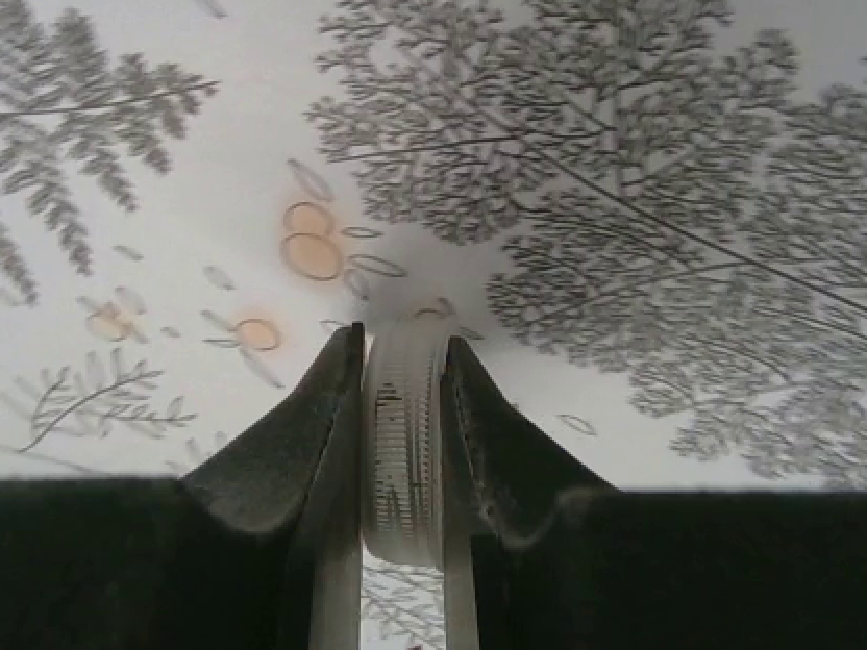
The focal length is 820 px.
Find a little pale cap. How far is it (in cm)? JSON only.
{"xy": [403, 467], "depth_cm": 13.0}
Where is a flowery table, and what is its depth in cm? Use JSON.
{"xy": [682, 163], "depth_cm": 12.3}
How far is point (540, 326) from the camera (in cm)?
14.6
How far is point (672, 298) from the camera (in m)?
0.14
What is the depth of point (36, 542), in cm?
3.3
